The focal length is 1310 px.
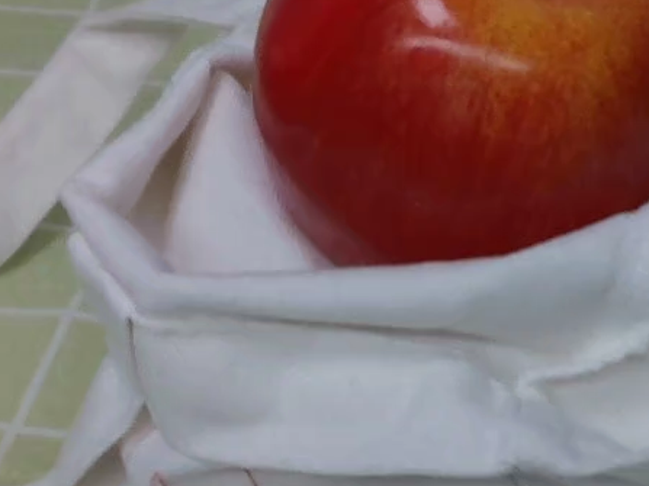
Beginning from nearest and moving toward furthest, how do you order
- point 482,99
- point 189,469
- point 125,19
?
point 482,99 → point 189,469 → point 125,19

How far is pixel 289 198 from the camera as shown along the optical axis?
232mm

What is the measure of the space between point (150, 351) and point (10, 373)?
136mm

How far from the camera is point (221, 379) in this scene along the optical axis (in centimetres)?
22.3

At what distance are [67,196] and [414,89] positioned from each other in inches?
2.73

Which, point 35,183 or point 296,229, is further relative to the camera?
point 35,183

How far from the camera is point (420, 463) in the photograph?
0.21 metres

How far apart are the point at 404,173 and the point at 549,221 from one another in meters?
0.03

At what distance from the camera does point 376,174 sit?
8.39 inches

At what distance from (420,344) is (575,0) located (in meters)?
0.06

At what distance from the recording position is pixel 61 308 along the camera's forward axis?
0.37m

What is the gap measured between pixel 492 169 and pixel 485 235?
0.48 inches

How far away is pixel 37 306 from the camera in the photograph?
370 mm

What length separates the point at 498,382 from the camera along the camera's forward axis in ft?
0.71

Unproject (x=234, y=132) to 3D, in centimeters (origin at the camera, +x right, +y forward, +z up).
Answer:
(-1.6, 25.5, 2.1)

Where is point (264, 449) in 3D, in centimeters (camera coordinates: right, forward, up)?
(-1.0, 22.2, -3.5)

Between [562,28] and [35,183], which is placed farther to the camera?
[35,183]

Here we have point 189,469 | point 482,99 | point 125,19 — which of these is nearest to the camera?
point 482,99

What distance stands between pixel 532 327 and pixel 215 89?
0.287 ft

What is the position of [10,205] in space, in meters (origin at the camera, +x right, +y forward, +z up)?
(-0.085, 0.383, 0.010)

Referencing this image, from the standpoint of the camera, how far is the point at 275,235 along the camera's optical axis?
0.24 m

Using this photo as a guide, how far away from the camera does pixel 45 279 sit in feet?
1.24

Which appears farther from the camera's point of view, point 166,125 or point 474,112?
point 166,125
